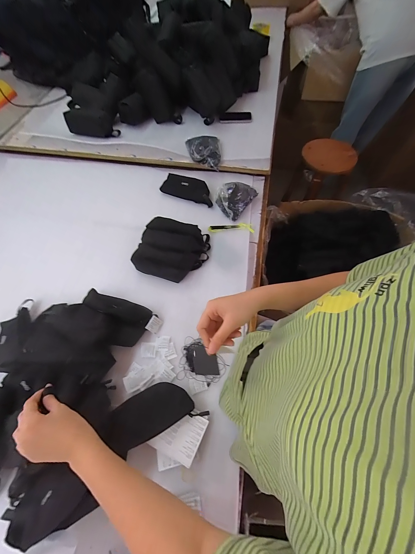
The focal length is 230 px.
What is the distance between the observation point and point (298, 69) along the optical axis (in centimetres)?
146.3

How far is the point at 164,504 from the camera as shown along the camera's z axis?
28.7cm

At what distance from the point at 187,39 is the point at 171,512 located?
136.8 cm

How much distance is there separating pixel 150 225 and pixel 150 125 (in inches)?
23.88

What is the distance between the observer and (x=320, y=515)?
0.183 metres

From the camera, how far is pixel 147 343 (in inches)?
24.77

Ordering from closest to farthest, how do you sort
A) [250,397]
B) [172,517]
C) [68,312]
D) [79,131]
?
[172,517], [250,397], [68,312], [79,131]

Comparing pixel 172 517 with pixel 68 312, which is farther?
pixel 68 312

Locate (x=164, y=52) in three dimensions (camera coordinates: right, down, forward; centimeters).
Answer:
(-17.8, -92.8, 94.9)

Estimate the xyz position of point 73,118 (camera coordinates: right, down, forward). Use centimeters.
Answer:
(-58.3, -68.6, 99.7)

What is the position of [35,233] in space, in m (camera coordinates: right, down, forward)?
(-0.628, -0.159, 0.840)

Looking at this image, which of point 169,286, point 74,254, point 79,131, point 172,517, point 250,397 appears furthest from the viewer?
point 79,131

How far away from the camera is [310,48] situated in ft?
4.561

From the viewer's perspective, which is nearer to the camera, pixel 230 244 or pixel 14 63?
pixel 230 244

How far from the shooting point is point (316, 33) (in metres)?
1.425

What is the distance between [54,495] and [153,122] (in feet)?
4.153

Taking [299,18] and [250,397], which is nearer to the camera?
[250,397]

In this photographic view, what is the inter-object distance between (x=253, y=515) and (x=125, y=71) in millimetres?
1734

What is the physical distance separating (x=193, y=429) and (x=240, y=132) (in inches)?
47.06

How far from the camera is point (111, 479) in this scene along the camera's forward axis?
0.305 m

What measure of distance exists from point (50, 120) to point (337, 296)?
136.5cm

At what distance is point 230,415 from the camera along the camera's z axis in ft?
1.506

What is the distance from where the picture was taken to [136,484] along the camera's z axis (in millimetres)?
306
